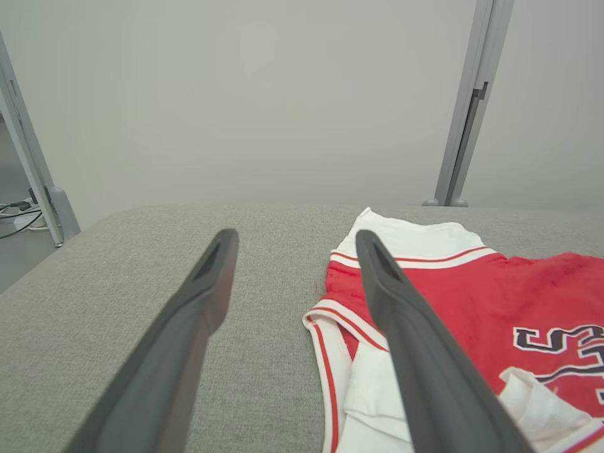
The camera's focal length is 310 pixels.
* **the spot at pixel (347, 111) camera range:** 65 cm
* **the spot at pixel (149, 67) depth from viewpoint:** 64 cm
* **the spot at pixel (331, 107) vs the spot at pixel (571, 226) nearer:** the spot at pixel (571, 226)
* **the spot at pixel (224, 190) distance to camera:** 78 cm
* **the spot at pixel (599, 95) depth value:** 59 cm
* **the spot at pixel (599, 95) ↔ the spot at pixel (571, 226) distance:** 44 cm
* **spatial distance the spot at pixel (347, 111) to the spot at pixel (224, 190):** 36 cm
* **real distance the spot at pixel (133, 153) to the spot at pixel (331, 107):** 49 cm
